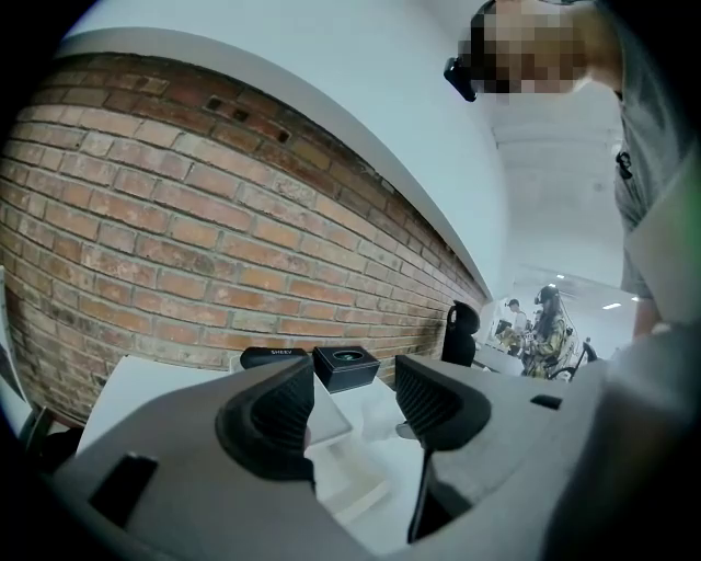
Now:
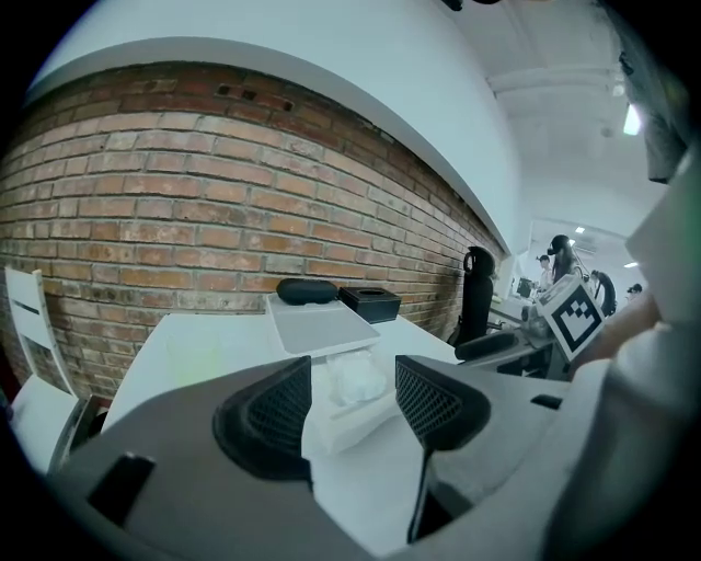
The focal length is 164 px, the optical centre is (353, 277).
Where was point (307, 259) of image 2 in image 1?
[280, 317]
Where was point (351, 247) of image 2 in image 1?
[331, 305]
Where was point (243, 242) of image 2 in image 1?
[209, 294]
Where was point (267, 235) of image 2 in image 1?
[237, 288]
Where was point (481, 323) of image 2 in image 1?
hidden
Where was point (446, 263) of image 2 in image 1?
[430, 315]
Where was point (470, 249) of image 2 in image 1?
[455, 302]
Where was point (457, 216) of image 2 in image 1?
[446, 268]
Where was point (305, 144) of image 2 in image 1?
[294, 185]
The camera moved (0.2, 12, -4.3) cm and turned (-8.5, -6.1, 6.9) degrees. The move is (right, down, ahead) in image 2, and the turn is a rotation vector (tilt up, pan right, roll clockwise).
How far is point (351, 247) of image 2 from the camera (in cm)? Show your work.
In image 1: (331, 305)
Lens distortion: small
With the camera's turn undone = (331, 305) rotated by (8.5, 6.1, -6.9) degrees = (351, 282)
Parallax in y = 282 - 247 = 35 px
Pixels from centre = 282 - 277 = 5 px
Depth = (focal length × move down - pixels from centre × move ahead) / parallax = (164 × 12 - 5 × (-4.3)) / 35 = (1968 - (-21.5)) / 35 = 1989.5 / 35 = 56.8 cm
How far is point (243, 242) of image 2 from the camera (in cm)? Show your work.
In image 1: (209, 294)
Lens distortion: too large to triangulate
Estimated depth ≈ 38.4 cm
